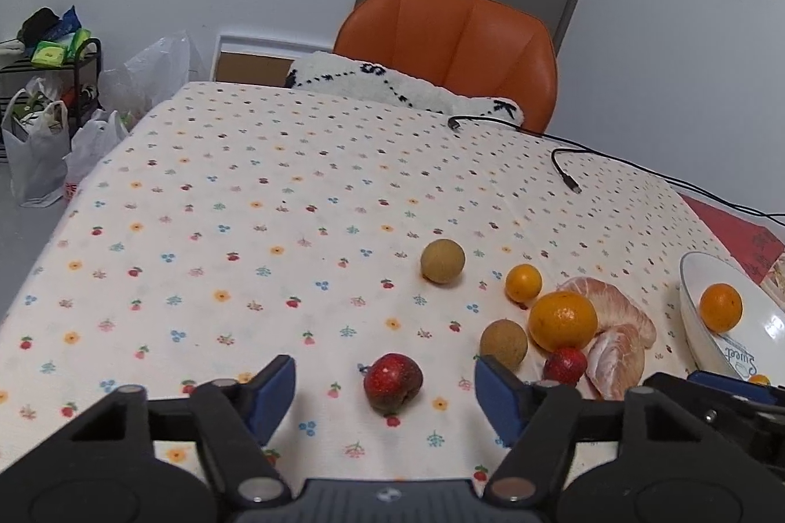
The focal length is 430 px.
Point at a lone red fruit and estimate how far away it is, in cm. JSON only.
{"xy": [393, 380], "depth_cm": 17.4}
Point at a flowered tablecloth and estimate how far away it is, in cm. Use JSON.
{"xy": [218, 234], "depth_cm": 24.4}
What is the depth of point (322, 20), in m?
1.441
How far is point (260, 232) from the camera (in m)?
0.254
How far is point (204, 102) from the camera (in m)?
0.383
